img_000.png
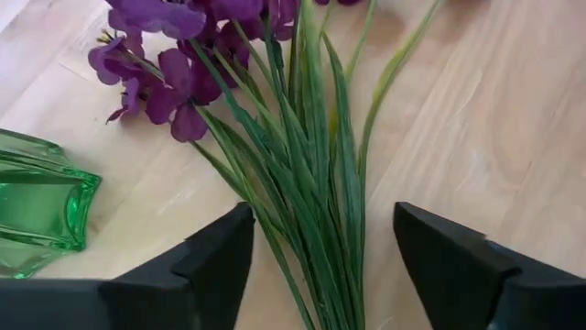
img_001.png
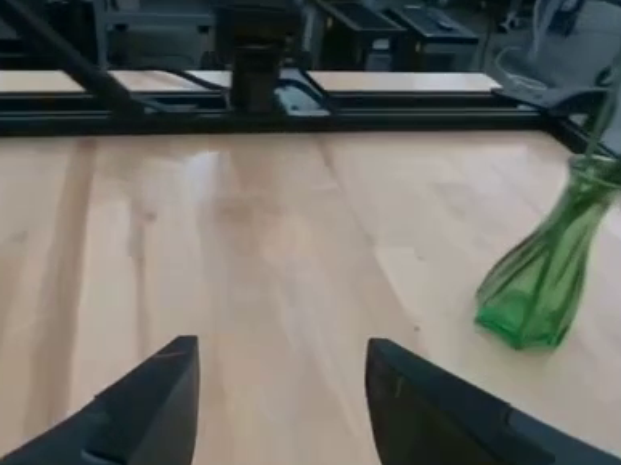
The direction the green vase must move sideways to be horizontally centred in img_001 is left.
